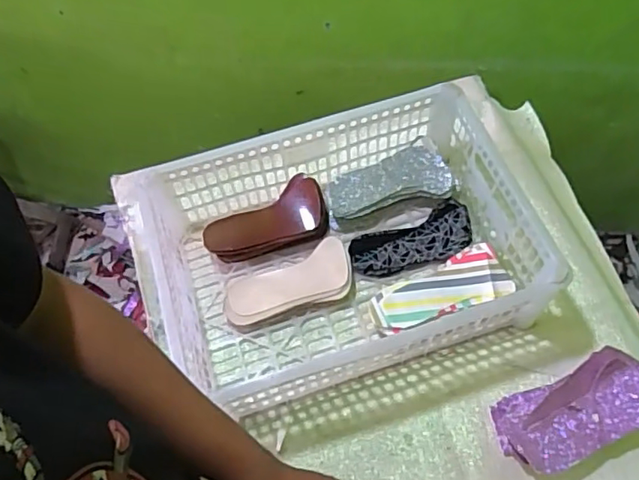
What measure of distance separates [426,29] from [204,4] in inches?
16.67

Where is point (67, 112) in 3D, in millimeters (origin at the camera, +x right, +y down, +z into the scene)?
(-590, -300, 1322)

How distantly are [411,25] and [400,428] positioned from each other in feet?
2.316

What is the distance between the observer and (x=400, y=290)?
72.5 cm

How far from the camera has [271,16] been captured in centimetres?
106.9

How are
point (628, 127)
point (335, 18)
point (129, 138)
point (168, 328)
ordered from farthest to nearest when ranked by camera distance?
point (129, 138)
point (628, 127)
point (335, 18)
point (168, 328)

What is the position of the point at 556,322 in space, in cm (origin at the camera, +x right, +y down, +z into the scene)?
(30.3, 10.5, 72.2)

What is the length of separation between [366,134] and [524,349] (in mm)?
360

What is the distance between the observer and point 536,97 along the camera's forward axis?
1134 millimetres

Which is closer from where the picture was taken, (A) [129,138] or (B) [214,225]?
(B) [214,225]

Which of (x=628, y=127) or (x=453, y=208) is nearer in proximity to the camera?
(x=453, y=208)

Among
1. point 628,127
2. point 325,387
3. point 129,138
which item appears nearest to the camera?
point 325,387

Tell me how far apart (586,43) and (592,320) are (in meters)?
0.546

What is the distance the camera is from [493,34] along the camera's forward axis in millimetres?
1004

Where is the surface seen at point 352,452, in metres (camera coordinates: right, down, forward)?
(0.040, 0.252, 0.669)

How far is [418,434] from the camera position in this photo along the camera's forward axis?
0.673 m

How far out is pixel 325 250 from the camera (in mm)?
748

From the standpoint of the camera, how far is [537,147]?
87.6cm

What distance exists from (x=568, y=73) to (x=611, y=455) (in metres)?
0.719

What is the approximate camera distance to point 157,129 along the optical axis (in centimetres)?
134.8

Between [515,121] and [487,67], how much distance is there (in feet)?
0.780

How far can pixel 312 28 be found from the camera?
41.79 inches
